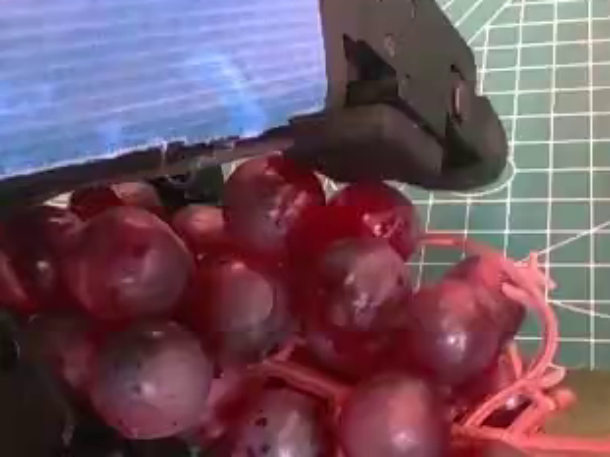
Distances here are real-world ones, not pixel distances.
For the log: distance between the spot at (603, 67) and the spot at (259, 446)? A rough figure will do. roughly 0.16 m
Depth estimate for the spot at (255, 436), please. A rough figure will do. Estimated at 0.11 m.
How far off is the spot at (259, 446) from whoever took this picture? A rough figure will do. About 0.11 m from the camera.
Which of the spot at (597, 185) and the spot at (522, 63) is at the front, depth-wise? The spot at (597, 185) is the nearer one.
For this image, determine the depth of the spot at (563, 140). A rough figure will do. It's roughly 0.20 m from the lens.
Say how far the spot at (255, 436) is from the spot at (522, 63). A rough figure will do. I'd say 0.15 m.
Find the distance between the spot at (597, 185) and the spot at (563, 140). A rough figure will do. About 0.02 m.
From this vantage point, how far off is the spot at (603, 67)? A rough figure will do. It's about 0.21 m away.
